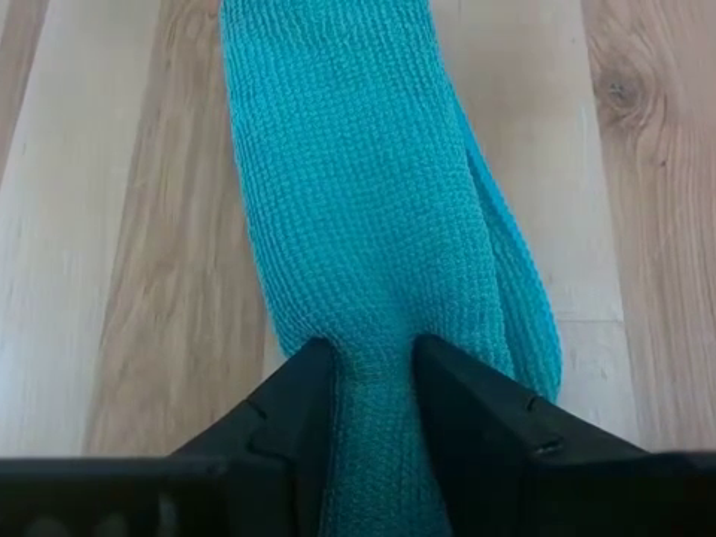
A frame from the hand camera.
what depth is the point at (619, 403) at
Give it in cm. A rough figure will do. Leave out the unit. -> 11
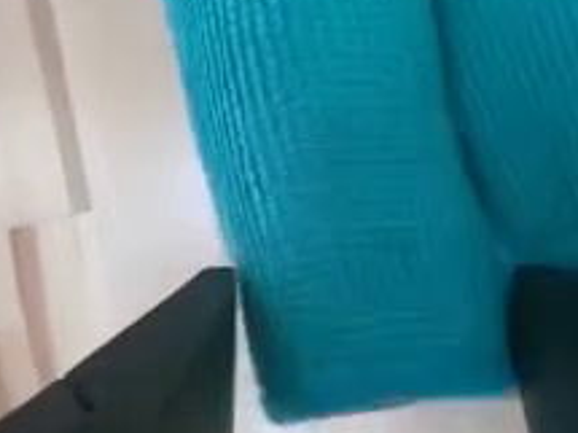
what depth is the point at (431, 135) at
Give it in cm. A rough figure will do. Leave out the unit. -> 10
